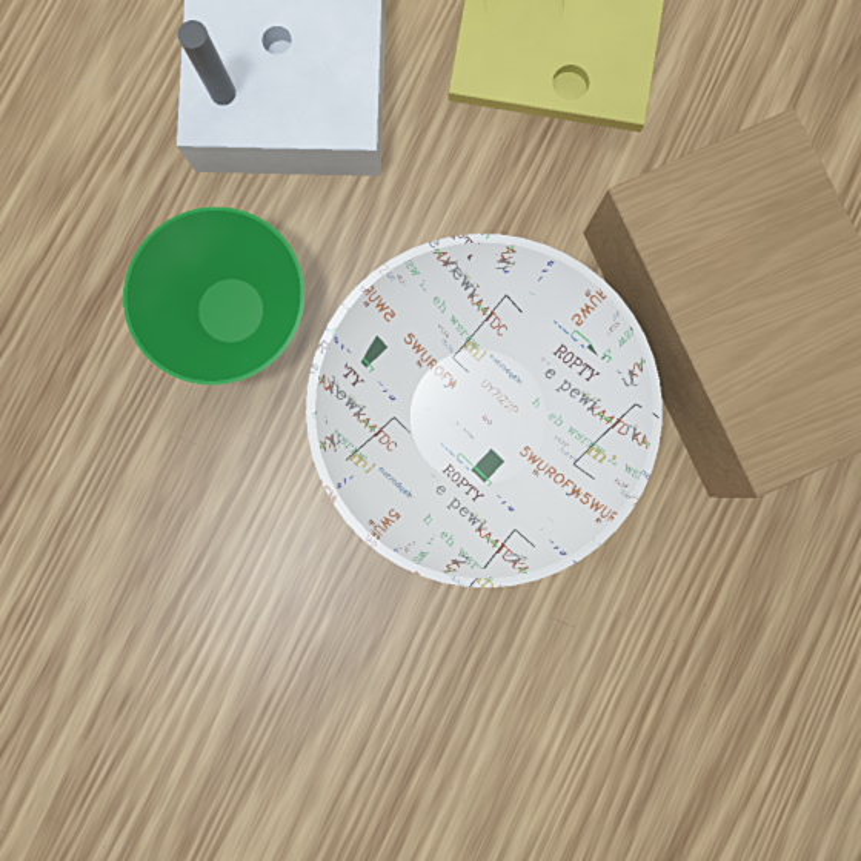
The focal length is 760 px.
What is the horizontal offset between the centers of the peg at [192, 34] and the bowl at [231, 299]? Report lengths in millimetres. Approx. 104mm.
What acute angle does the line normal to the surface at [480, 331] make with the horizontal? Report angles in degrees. Approx. 50°.
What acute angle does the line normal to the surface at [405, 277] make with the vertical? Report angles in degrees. Approx. 54°.
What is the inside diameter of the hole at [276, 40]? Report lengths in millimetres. Approx. 15mm.
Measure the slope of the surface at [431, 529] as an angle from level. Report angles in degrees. Approx. 45°.
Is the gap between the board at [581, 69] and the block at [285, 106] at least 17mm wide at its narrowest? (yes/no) Yes.
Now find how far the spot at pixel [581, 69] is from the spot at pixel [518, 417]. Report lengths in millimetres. Approx. 190mm.
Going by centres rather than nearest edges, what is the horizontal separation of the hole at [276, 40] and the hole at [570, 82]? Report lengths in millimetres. Approx. 153mm.
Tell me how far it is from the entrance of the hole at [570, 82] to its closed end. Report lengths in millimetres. Approx. 7mm.
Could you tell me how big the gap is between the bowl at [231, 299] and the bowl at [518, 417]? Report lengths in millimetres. Approx. 20mm.
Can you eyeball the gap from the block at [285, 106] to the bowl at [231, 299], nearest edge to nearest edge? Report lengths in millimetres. Approx. 32mm.
